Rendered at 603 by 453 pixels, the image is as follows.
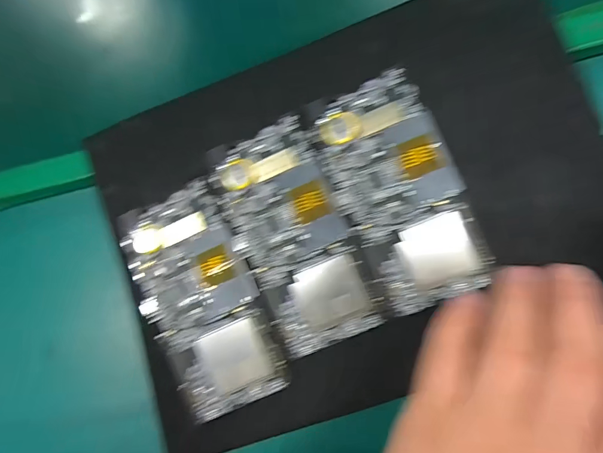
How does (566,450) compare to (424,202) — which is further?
(424,202)

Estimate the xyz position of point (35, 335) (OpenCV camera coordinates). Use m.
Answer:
(-0.688, 0.283, 0.856)

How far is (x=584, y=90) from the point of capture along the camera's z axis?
0.748ft

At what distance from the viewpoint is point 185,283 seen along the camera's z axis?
0.778 feet

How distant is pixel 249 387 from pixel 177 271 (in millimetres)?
93

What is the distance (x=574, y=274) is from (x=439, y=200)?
8.4cm

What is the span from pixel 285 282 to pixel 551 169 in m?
0.186

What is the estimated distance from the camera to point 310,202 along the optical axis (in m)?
0.232

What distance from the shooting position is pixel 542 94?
222mm

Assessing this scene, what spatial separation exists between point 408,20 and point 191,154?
182 millimetres

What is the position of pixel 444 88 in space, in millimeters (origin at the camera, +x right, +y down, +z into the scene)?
(101, -97, 245)

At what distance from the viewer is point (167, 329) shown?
0.234m

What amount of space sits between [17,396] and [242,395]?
94.5 cm

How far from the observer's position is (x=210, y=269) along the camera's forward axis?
236 millimetres

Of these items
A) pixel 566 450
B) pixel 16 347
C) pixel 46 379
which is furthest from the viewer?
pixel 46 379

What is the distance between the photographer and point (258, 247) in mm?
235

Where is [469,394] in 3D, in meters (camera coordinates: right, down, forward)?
(0.068, 0.068, 0.137)

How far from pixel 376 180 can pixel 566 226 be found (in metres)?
0.120

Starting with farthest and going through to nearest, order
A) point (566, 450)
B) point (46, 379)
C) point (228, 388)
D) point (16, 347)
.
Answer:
1. point (46, 379)
2. point (16, 347)
3. point (228, 388)
4. point (566, 450)

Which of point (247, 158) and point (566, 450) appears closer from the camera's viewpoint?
point (566, 450)

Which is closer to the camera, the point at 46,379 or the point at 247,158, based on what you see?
the point at 247,158

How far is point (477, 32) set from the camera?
0.232 metres

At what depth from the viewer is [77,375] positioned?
3.206 feet
